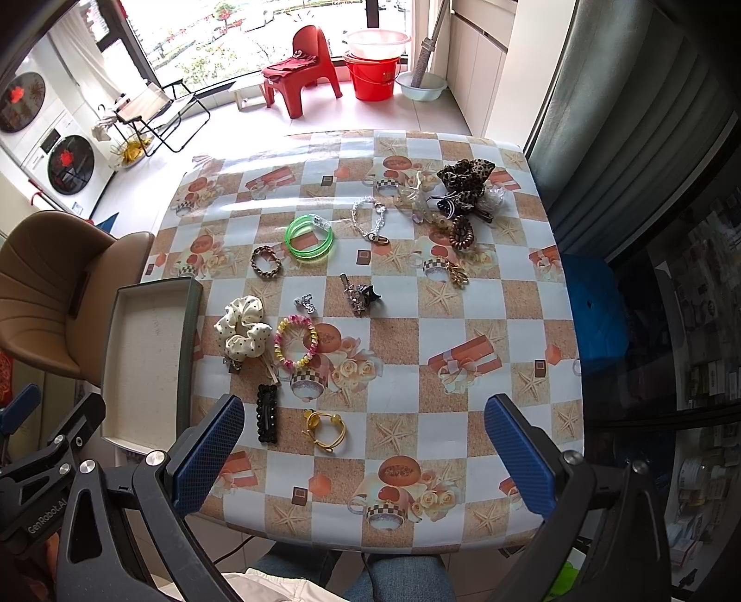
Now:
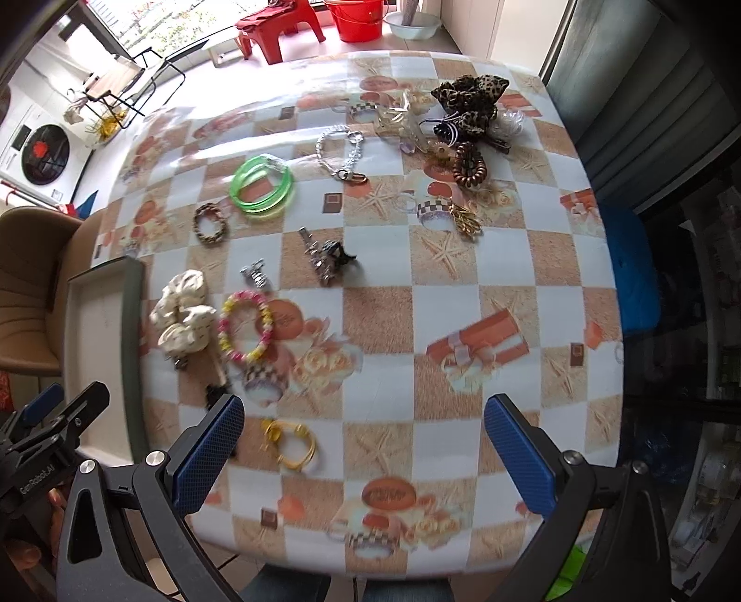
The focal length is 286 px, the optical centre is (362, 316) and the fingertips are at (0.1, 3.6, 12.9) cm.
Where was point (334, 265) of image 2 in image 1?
[365, 302]
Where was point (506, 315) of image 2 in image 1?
[484, 340]
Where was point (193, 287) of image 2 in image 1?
[256, 309]
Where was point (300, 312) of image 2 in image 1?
[339, 333]
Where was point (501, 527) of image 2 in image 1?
[489, 503]
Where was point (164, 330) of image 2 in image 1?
[228, 339]
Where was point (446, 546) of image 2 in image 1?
[444, 518]
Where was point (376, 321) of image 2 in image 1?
[393, 342]
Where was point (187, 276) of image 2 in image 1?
[249, 300]
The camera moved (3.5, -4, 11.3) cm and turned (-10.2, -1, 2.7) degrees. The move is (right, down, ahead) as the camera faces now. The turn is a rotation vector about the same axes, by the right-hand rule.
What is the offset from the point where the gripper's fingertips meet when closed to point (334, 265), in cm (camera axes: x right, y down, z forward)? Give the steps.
Match in image 1: (365, 302)
Lens distortion: small
With the camera's turn undone = (365, 302) rotated by (10.2, 1, -2.7) degrees = (368, 250)
Shift in x = 368 - 334 = 34 px
Pixels from centre = 368 - 362 = 6 px
Depth = (focal length × move right - pixels from centre × move ahead) / shift = (286 × 3.5 - 6 × 11.3) / 34 = (1001 - 67.8) / 34 = 933.2 / 34 = 27.4 cm
Right of the camera = (x - centre x) × depth / focal length = (334 - 362) × 27.4 / 286 = -2.7 cm
Down from the camera = (y - centre y) × depth / focal length = (265 - 316) × 27.4 / 286 = -4.9 cm
Offset = (right, down, depth) - fingertips = (-2.7, -4.9, 27.4) - (0.1, 3.6, 12.9) = (-2.8, -8.5, 14.5) cm
Would closing now pinch that exact spot? no
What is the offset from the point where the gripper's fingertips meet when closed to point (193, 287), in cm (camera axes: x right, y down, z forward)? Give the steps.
Match in image 1: (256, 309)
Lens distortion: too large to triangulate
Depth ≈ 27.2 cm
Right of the camera ≈ -18.5 cm
Down from the camera ≈ -3.1 cm
Offset = (right, down, depth) - fingertips = (-18.5, -3.1, 27.2) - (0.1, 3.6, 12.9) = (-18.6, -6.7, 14.3) cm
Would closing now pinch that exact spot? no
